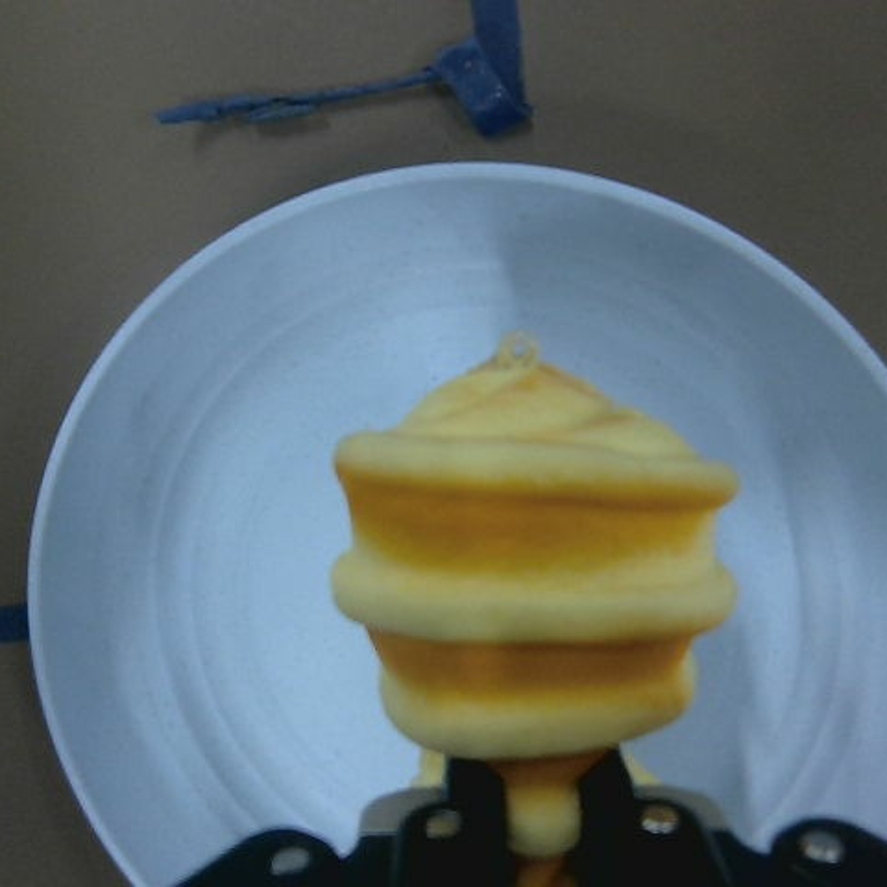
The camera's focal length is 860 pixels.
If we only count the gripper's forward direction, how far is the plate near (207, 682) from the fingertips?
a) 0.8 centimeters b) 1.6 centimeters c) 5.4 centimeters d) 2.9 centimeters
c
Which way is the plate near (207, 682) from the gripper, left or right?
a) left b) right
a
